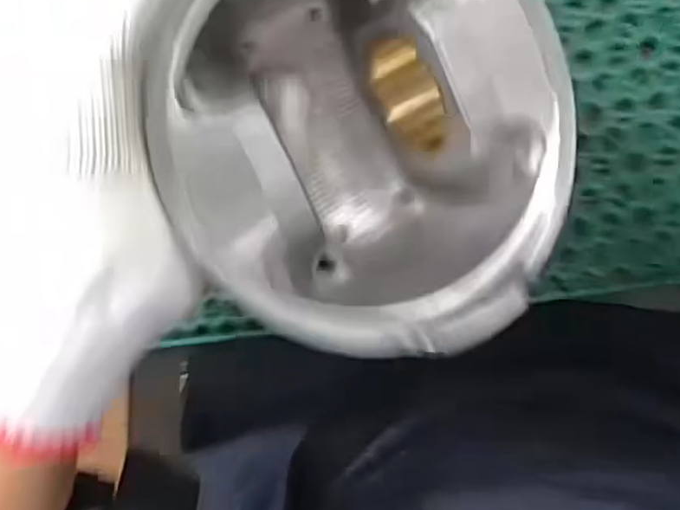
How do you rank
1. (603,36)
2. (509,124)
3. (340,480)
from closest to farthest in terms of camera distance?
(509,124)
(603,36)
(340,480)

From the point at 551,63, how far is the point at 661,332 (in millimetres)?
303

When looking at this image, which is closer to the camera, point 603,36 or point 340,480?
point 603,36

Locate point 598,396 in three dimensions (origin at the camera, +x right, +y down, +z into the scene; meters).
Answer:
(0.167, 0.091, 0.457)

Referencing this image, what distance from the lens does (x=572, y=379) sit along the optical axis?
467 millimetres

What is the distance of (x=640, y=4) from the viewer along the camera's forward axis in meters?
0.259

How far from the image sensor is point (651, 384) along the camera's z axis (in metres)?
0.438

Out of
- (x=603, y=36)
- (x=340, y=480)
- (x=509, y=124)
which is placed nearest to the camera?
(x=509, y=124)

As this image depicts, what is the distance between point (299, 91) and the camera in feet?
0.638

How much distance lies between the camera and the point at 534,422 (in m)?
0.472

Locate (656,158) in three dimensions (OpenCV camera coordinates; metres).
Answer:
(0.119, -0.037, 0.263)

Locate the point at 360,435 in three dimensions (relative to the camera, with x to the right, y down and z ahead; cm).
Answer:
(1.3, 11.3, 44.1)

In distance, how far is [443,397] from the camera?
19.36 inches

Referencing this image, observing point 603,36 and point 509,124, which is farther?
point 603,36

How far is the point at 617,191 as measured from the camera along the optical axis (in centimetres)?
26.4

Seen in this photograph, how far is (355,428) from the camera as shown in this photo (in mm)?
442

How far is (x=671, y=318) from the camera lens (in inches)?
16.97

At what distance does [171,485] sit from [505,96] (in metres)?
0.177

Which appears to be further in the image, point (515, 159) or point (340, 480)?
point (340, 480)

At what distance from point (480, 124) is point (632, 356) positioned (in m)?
0.314

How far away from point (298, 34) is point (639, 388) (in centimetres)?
34.1

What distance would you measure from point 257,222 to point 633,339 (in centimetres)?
34.8

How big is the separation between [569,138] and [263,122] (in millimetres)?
85
